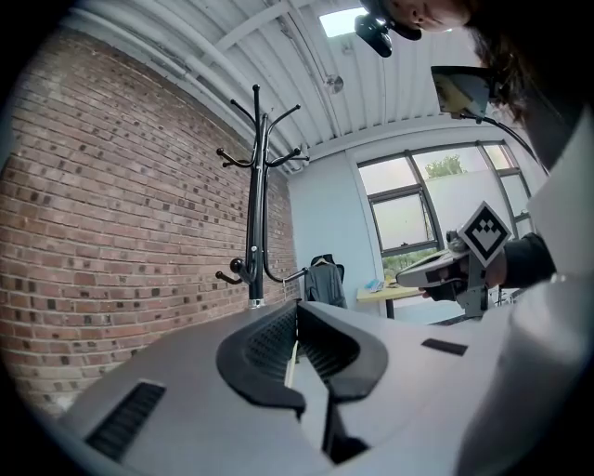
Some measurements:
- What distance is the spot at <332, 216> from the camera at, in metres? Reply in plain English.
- Roughly 1.99 m from the viewpoint.
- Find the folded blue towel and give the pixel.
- I don't see a folded blue towel.
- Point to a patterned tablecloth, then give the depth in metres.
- I can't tell, because I don't see any patterned tablecloth.
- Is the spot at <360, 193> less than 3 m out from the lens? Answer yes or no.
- Yes.
